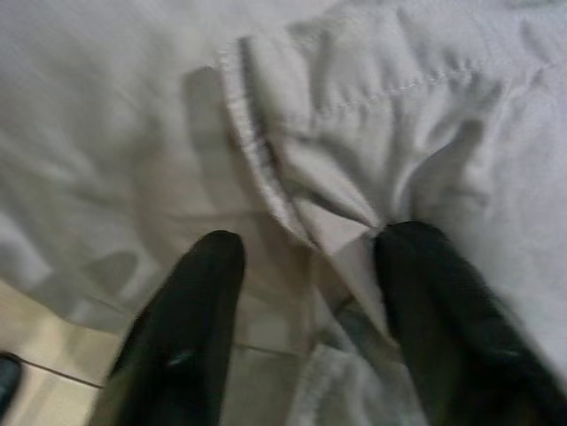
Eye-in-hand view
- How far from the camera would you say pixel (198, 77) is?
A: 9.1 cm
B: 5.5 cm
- A
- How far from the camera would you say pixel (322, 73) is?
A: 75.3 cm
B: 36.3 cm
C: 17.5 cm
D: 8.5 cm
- D
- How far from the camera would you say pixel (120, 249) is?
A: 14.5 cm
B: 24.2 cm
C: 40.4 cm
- A
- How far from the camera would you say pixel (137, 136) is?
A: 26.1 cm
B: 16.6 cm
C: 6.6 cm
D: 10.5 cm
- D
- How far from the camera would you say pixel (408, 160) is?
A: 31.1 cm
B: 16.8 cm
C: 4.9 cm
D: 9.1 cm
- D
